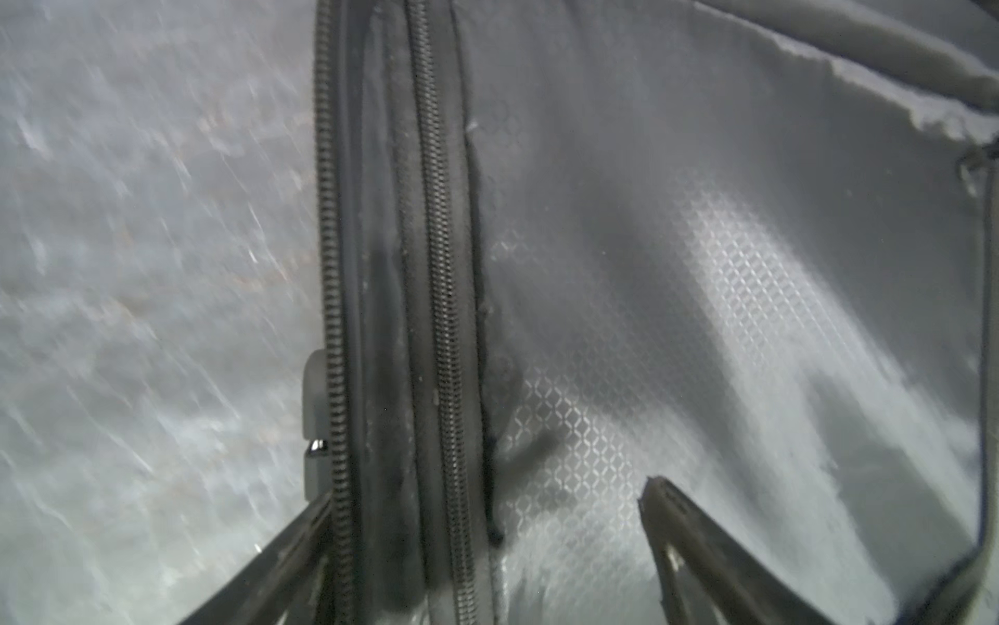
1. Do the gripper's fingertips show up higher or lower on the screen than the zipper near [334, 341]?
lower
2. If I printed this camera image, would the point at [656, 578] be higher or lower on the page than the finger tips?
lower
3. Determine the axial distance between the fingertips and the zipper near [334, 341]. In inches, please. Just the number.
0.6
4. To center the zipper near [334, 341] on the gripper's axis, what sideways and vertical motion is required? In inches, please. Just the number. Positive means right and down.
-1.7, -1.6
